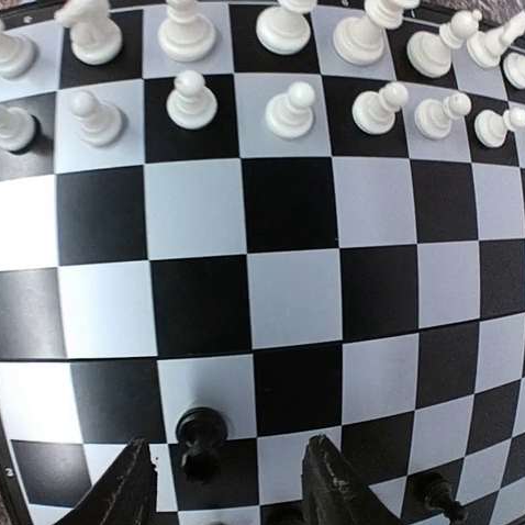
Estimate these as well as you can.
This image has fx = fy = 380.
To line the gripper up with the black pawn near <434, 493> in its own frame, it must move 5.4 centimeters down.
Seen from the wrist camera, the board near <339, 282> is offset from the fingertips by 3.7 centimeters to the right.
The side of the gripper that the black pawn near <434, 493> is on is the right.
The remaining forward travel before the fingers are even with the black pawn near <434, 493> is 0.8 centimeters.
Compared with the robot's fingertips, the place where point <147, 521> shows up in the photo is lower.
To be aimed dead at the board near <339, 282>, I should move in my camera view up.
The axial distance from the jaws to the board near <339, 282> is 4.7 centimeters.
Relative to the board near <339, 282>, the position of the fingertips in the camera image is lower.
